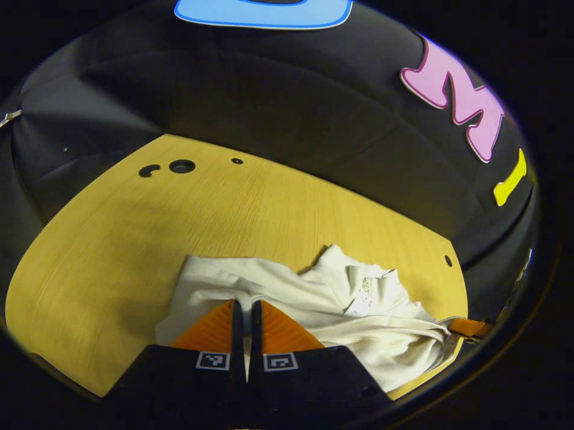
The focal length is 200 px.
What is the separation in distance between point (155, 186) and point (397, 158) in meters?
0.49

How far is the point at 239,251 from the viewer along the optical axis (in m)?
0.25

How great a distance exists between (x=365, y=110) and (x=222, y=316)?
384mm

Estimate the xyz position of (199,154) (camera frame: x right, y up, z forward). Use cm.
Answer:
(-19.3, 15.9, 38.2)

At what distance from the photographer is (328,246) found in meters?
0.34

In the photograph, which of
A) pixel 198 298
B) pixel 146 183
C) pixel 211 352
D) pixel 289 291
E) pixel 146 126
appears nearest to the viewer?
pixel 211 352

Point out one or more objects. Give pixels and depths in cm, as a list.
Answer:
- cream garment (322,298): 23.3 cm

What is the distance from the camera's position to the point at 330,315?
212 mm

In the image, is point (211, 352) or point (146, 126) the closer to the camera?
point (211, 352)

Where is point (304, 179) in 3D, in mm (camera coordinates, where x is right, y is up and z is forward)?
(42, 95, 448)

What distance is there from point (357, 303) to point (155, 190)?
39.0cm

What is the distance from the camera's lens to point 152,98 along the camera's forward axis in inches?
10.64

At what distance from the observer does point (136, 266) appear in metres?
0.17

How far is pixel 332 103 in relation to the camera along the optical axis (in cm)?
27.7

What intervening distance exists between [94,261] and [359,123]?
49.4cm

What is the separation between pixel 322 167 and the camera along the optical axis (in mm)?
433

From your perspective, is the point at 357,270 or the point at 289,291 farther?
the point at 357,270

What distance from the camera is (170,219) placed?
0.24 m
